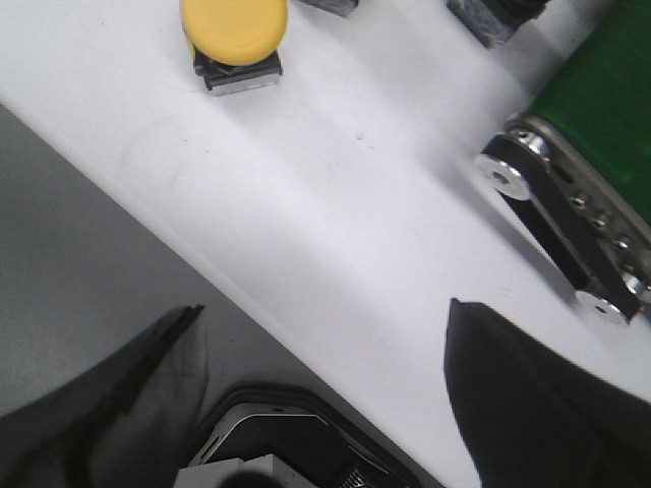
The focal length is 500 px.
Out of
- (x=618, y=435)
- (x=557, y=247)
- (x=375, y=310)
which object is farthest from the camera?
(x=375, y=310)

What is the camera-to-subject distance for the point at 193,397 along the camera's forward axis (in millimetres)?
107

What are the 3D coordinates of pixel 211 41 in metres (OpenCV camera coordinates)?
(-0.041, -0.064, 0.177)

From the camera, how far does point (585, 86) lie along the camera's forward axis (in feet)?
0.68

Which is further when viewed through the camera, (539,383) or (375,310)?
(375,310)

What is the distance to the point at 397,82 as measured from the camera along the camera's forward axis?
265 millimetres

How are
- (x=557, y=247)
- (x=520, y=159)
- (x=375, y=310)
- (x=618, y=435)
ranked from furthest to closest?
1. (x=375, y=310)
2. (x=557, y=247)
3. (x=520, y=159)
4. (x=618, y=435)

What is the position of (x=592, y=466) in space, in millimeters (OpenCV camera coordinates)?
(35, 32, 66)

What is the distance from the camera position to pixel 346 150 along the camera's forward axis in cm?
26.2

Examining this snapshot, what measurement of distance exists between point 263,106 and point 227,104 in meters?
0.02

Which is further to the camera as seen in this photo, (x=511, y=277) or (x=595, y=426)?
(x=511, y=277)

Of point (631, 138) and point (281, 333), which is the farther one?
point (281, 333)

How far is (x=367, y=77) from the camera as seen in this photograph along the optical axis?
0.26 meters

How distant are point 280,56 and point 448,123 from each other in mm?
96

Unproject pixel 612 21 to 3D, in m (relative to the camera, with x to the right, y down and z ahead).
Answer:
(0.122, -0.085, 0.213)

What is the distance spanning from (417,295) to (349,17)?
0.15 metres

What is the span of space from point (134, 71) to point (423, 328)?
199mm

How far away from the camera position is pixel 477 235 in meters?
0.28

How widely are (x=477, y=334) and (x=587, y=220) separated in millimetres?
150

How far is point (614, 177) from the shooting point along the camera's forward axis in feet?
0.69

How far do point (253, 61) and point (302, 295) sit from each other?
12.6 cm

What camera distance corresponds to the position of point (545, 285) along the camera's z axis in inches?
11.18

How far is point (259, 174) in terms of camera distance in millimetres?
255
